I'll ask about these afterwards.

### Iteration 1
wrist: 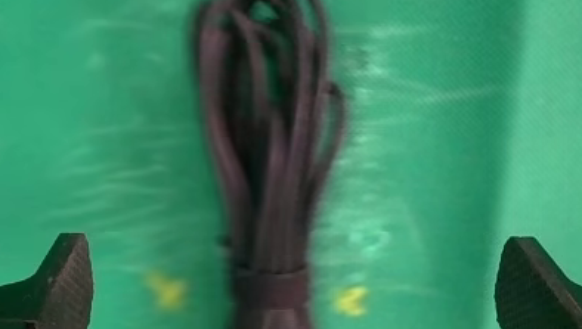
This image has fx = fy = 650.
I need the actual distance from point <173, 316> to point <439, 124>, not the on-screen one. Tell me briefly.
The estimated distance from point <439, 124> to point <173, 316> is 10.8 cm.
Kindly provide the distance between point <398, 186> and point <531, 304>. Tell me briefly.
distance from point <398, 186> to point <531, 304> is roughly 7.3 cm
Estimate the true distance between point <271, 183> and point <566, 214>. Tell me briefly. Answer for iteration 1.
Point <271, 183> and point <566, 214> sit about 9.6 cm from each other.

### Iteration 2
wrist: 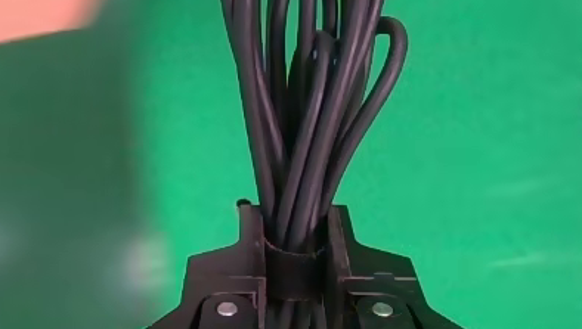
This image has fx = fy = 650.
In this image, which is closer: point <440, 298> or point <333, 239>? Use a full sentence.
When point <440, 298> and point <333, 239> are compared by distance to the camera, the closer is point <333, 239>.
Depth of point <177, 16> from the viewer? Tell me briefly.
Point <177, 16> appears at a camera distance of 40.7 cm.

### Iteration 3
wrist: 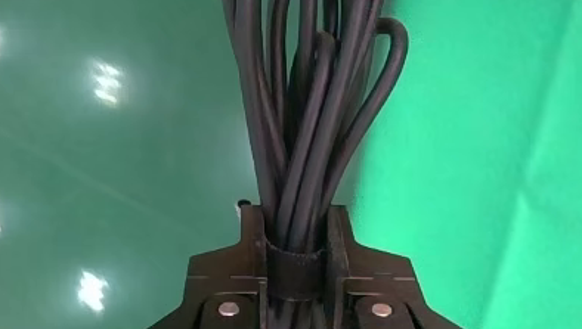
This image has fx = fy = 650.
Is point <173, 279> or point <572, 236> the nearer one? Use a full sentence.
Of point <173, 279> and point <572, 236>, the shallower in depth is point <572, 236>.

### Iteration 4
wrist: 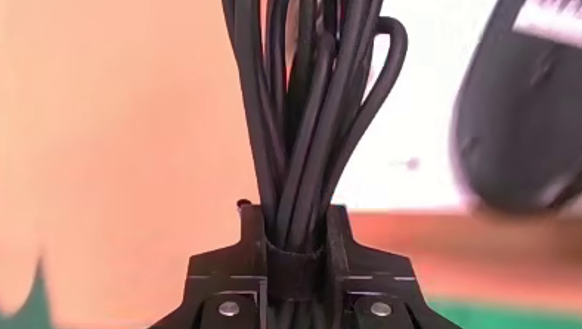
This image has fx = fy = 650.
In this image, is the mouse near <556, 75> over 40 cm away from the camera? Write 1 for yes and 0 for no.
0
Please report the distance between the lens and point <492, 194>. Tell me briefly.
Point <492, 194> is at a depth of 26.0 cm.
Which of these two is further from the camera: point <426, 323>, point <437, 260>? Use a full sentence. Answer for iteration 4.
As for point <426, 323> and point <437, 260>, the farther away is point <437, 260>.
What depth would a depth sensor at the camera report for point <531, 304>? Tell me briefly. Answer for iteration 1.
The distance from the camera to point <531, 304> is 14.0 cm.

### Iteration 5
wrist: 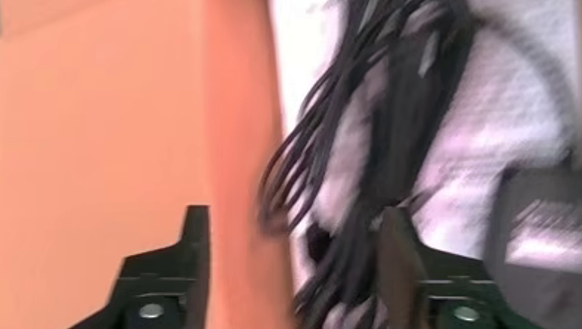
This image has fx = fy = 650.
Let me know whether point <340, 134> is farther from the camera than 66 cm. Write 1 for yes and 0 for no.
0
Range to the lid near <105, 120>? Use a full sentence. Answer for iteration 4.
From where the picture was taken, the lid near <105, 120> is about 40.1 cm away.
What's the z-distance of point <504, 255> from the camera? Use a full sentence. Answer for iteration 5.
From where the picture was taken, point <504, 255> is about 24.2 cm away.
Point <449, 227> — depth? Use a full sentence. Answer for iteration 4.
Relative to the camera, point <449, 227> sits at a depth of 29.8 cm.
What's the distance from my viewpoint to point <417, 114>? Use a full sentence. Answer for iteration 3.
Relative to the camera, point <417, 114> sits at a depth of 43.7 cm.
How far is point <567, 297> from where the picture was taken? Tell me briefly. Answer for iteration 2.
Point <567, 297> has a depth from the camera of 35.0 cm.
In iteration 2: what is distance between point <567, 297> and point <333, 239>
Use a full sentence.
The vector from point <567, 297> to point <333, 239> has a length of 25.1 cm.
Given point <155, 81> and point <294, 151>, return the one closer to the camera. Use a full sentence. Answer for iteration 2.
Of point <155, 81> and point <294, 151>, nearest the camera position is point <294, 151>.
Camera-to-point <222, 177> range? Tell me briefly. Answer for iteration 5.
The distance from the camera to point <222, 177> is 30.0 cm.
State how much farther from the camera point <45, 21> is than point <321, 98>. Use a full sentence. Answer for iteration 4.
Point <45, 21> is more remote from the camera than point <321, 98> by 26.9 cm.
